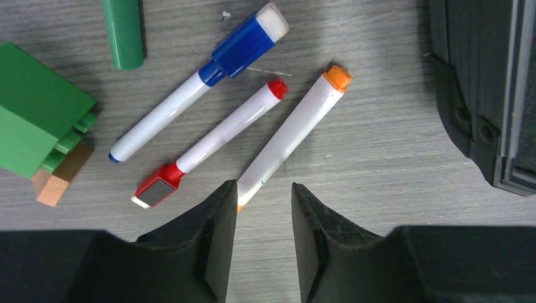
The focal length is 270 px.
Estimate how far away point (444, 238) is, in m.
0.034
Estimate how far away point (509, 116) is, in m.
0.078
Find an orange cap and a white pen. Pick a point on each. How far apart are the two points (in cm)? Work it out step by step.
Orange cap: pixel (337, 76), depth ≈ 11.5 cm
White pen: pixel (324, 94), depth ≈ 12.0 cm
Offset across the image ≈ 0.8 cm
Depth offset = 12.0 − 11.5 = 0.5 cm
Straight-line distance = √(offset across the image² + depth offset²) = √(0.8² + 0.5²) = 0.9 cm
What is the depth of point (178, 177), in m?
0.150
